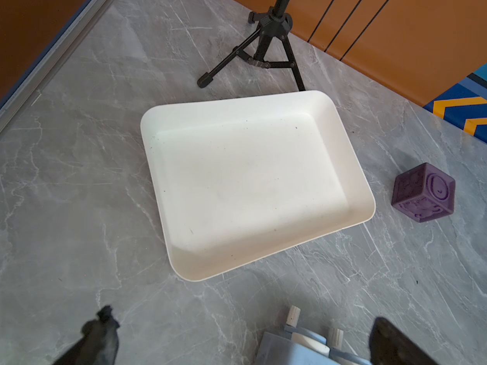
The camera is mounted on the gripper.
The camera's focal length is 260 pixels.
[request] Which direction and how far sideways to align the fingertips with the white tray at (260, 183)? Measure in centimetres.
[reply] Something like 1.8 cm right.
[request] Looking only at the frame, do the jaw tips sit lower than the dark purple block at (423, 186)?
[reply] Yes.
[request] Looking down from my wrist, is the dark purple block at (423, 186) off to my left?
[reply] no
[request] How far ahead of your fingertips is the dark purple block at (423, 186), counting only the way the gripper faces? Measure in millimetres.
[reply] Roughly 267 mm.
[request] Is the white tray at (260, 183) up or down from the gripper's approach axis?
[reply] In the gripper frame, pointing straight at the white tray at (260, 183) requires the gripper to move down.
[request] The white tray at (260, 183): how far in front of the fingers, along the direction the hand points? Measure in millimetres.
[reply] Close to 252 mm.
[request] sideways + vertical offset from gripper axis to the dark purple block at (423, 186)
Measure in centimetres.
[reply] It's 25.0 cm right and 8.0 cm down in the gripper's frame.
